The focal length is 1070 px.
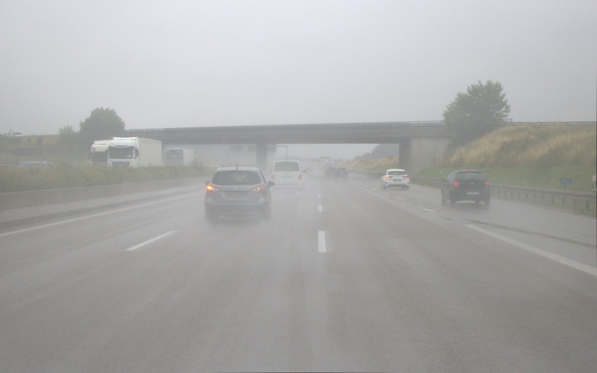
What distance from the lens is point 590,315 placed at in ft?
36.0

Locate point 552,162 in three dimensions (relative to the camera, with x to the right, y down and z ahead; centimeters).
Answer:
(1650, -128, 6880)

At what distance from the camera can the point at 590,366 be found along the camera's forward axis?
813 centimetres

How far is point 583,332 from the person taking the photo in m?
9.78

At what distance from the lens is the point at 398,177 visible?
241ft

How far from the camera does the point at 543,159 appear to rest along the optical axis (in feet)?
241

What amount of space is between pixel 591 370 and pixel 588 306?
3.62 m

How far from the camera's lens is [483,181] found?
42309 millimetres

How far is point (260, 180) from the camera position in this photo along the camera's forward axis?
27.0 m

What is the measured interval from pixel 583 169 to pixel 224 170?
36741 mm

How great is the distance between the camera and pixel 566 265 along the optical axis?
16.4 m

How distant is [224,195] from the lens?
1060 inches

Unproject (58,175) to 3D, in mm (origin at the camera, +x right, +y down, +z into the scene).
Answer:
(-7703, -223, 34497)

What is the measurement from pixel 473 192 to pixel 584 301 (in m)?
30.4

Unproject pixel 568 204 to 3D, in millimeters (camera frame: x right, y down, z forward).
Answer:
(11674, 904, 45760)
